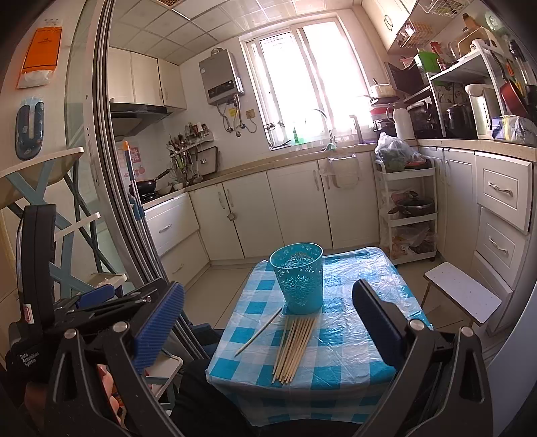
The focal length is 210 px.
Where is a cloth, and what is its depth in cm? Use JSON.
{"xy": [342, 378], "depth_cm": 28.6}
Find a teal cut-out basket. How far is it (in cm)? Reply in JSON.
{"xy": [301, 258], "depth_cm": 56.0}
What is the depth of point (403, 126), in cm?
106.7
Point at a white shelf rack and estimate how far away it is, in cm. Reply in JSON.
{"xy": [385, 179], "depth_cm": 99.3}
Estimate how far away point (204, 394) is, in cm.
32.2
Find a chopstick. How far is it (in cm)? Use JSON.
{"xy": [277, 313], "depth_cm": 52.8}
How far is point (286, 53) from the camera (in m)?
1.538
